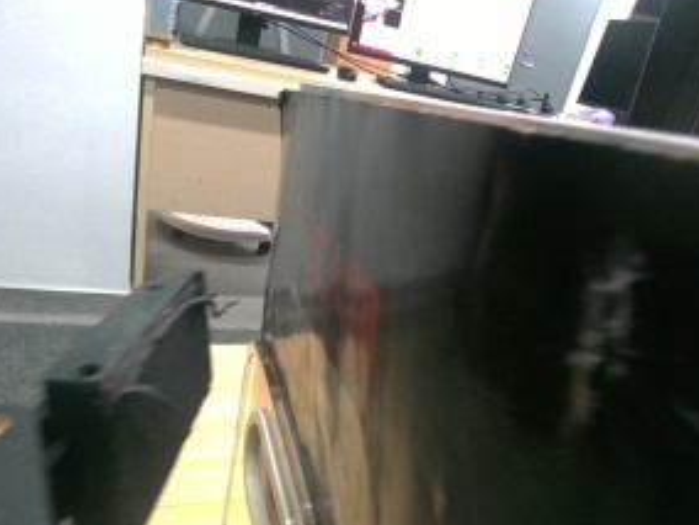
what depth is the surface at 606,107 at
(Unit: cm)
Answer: About 198.2 centimeters.
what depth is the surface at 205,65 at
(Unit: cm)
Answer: It's roughly 133.8 centimeters from the lens.
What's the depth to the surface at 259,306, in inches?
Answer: The camera is 67.5 inches from the surface at 259,306.
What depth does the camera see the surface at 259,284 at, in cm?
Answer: Looks like 185.4 centimeters.
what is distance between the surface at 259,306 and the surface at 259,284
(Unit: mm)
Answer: roughly 155 millimeters
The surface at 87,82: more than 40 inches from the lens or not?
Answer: yes
